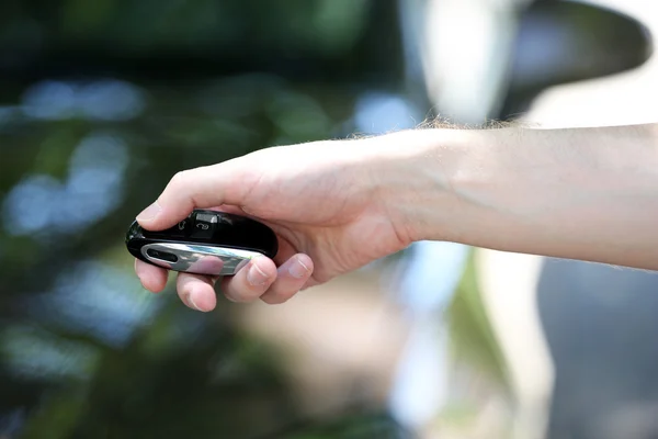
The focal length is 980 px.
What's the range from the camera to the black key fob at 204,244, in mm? 489 millimetres.
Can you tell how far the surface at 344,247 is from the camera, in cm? 53.0 centimetres.
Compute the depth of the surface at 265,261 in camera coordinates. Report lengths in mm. 488 millimetres.
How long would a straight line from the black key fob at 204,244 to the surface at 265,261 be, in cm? 3.2 centimetres.
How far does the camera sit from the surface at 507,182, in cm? 48.5 centimetres.
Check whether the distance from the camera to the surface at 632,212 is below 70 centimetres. Yes.
